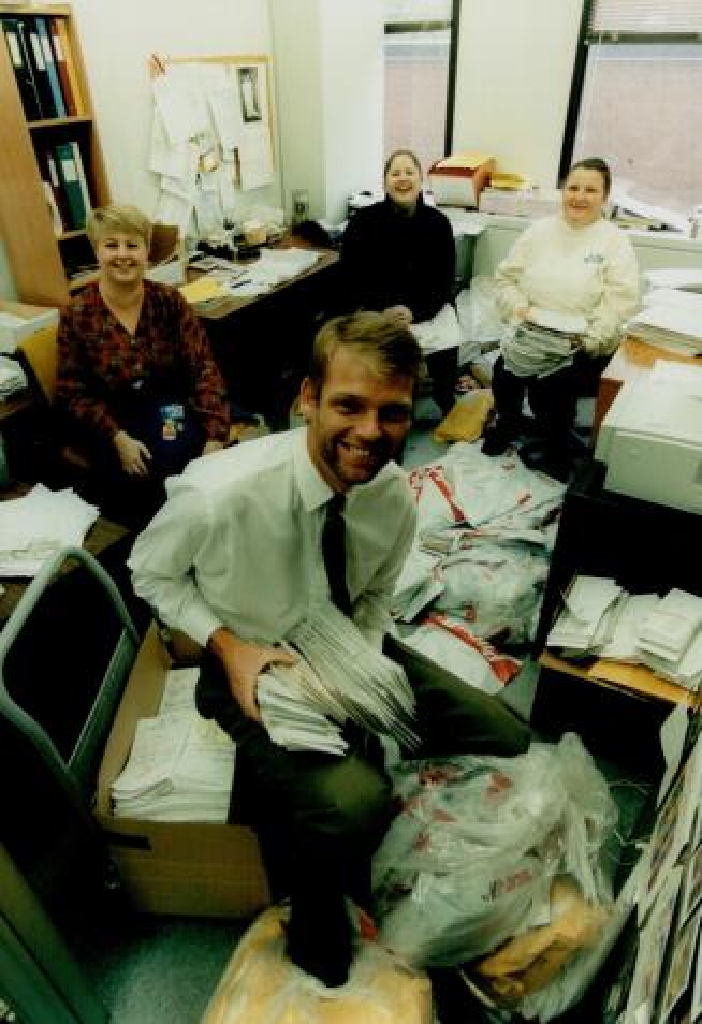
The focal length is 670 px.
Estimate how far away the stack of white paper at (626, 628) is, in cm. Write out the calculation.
Opposite edges: (639, 595), (618, 661)
Physical span ≈ 17.8 cm
Span in pixels = √((639 - 618)² + (661 - 595)²) = 69 px
Distance = focal length × physical span / span in pixels = 670 × 17.8 / 69 = 172.8 cm
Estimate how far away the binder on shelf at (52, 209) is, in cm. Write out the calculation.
Opposite edges: (45, 181), (60, 237)
Physical span ≈ 22.2 cm
Span in pixels = √((60 - 45)² + (237 - 181)²) = 58 px
Distance = focal length × physical span / span in pixels = 670 × 22.2 / 58 = 256.4 cm
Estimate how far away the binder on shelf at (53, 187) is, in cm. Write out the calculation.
Opposite edges: (44, 151), (63, 233)
Physical span ≈ 31.4 cm
Span in pixels = √((63 - 44)² + (233 - 151)²) = 84 px
Distance = focal length × physical span / span in pixels = 670 × 31.4 / 84 = 250.5 cm
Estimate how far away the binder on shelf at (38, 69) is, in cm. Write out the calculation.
Opposite edges: (31, 22), (51, 118)
Physical span ≈ 34.5 cm
Span in pixels = √((51 - 31)² + (118 - 22)²) = 98 px
Distance = focal length × physical span / span in pixels = 670 × 34.5 / 98 = 235.9 cm
